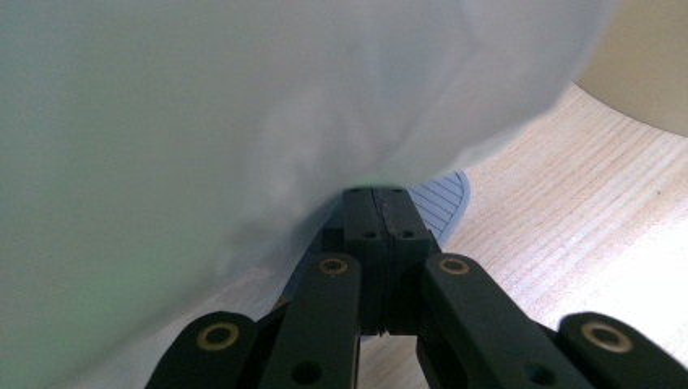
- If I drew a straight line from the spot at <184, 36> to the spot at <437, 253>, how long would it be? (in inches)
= 4.6
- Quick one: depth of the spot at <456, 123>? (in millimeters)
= 115
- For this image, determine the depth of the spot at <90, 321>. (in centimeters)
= 12.8
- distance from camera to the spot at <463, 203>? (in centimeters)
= 11.9
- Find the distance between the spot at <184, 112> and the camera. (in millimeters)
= 130
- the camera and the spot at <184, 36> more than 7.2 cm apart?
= yes
